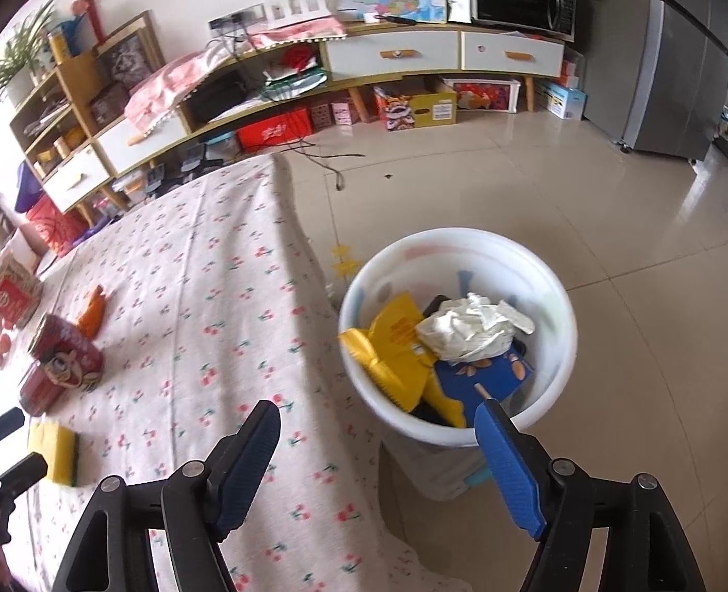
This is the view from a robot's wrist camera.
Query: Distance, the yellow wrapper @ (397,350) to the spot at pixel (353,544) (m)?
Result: 0.143 metres
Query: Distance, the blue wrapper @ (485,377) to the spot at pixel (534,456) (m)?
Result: 0.201 metres
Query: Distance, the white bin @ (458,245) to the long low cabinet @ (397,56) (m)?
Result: 0.980 metres
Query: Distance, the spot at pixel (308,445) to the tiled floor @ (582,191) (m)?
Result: 0.993 metres
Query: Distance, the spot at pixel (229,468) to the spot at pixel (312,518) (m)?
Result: 0.119 metres
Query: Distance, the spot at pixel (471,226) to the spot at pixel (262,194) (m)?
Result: 0.516 metres
